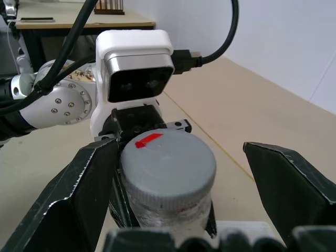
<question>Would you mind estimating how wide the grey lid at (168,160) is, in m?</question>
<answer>Roughly 0.044 meters.</answer>
